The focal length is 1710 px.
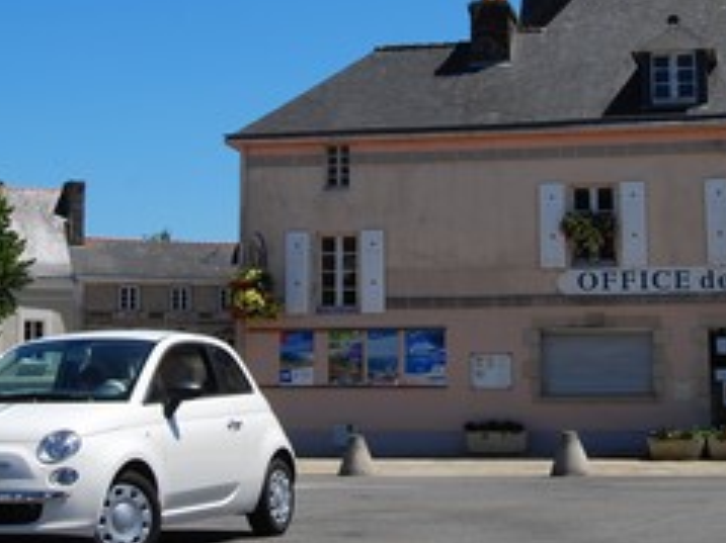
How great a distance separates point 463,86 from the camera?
3470 centimetres

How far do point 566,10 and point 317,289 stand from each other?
8549mm

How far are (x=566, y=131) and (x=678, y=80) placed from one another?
244cm

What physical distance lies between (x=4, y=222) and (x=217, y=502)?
1287 inches

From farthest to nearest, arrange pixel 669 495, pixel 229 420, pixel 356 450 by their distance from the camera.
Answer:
pixel 356 450 → pixel 669 495 → pixel 229 420

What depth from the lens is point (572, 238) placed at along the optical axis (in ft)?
108

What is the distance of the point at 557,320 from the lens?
33.0 metres

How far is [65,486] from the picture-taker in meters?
9.89

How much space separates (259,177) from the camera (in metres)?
34.5

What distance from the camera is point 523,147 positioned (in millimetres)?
33369

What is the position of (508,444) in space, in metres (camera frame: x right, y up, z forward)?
(2.74, -3.24, 32.57)

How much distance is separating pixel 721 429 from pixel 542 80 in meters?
8.07

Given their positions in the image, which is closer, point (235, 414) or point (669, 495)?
point (235, 414)

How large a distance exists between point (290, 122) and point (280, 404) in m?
5.68

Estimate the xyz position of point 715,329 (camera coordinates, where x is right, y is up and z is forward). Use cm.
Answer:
(660, -107, 3232)

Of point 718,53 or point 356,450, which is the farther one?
point 718,53

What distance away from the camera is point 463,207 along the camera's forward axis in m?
33.6

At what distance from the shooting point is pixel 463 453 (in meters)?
33.0

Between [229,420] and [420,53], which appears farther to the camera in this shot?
[420,53]

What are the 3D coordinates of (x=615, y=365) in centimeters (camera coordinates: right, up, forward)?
(480, -178, 3288)

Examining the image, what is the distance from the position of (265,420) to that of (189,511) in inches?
51.8

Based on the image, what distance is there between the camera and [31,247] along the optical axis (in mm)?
63196

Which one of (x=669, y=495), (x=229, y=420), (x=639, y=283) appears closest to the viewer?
(x=229, y=420)
